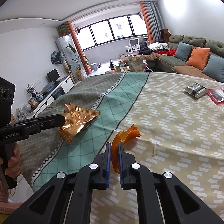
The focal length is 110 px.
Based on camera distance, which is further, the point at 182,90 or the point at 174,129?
the point at 182,90

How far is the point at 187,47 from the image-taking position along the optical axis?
4.178 feet

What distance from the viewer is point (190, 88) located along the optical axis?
20.4 centimetres

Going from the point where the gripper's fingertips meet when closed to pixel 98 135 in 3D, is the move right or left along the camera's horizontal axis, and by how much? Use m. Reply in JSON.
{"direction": "left", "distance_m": 0.027}

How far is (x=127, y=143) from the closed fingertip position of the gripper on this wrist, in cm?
3.6

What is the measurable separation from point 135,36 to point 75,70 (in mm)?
3018

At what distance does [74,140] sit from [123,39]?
4923 mm

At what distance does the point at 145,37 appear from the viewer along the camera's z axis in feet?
11.736

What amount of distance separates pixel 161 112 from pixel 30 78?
2.545 metres

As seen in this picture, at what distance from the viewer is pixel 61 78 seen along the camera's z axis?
8.983 ft

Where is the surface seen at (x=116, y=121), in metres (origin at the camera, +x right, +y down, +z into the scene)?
(0.008, 0.018, 0.201)

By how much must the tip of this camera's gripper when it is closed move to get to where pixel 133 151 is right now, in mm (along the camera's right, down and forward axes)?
(29, 11, 16)

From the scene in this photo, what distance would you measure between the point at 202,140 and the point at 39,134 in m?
0.363

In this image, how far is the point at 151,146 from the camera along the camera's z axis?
0.139 meters

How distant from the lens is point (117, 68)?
3.884 feet

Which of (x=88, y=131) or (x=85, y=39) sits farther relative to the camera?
(x=85, y=39)

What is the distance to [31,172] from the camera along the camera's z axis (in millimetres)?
149

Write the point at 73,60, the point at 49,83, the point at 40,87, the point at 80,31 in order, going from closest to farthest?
1. the point at 40,87
2. the point at 49,83
3. the point at 73,60
4. the point at 80,31

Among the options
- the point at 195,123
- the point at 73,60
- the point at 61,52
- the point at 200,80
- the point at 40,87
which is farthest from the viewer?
the point at 73,60

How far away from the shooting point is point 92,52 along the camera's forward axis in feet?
14.036

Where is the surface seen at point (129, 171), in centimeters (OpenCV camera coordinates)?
(1.3, 4.6, 7.3)

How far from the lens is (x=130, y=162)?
84 millimetres

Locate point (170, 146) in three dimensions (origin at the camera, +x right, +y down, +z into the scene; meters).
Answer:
(0.083, 0.048, 0.129)

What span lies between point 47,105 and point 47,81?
35.38 inches

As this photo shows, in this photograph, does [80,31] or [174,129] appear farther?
[80,31]

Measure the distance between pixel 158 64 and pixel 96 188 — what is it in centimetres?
239.5

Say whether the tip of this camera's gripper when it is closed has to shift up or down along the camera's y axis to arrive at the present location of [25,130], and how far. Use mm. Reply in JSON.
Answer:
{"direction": "up", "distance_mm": 23}
